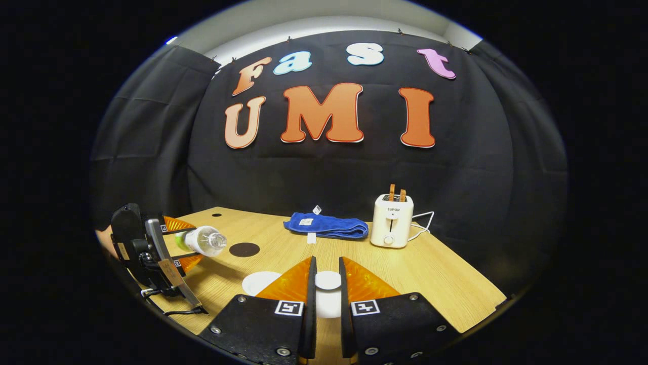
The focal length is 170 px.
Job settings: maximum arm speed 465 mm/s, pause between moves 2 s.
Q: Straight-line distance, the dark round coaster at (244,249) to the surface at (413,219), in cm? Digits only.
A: 67.3
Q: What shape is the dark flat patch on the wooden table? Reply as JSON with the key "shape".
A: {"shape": "round"}
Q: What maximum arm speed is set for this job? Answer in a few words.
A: 465 mm/s
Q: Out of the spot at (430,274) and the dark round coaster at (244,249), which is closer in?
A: spot at (430,274)
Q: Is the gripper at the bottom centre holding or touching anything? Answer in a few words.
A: A white cylindrical object between its fingers
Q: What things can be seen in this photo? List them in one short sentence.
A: There are two grippers with orange fingers, a clear bottle, a blue cloth, a white toaster, a wooden table and big letters on a black curtain.
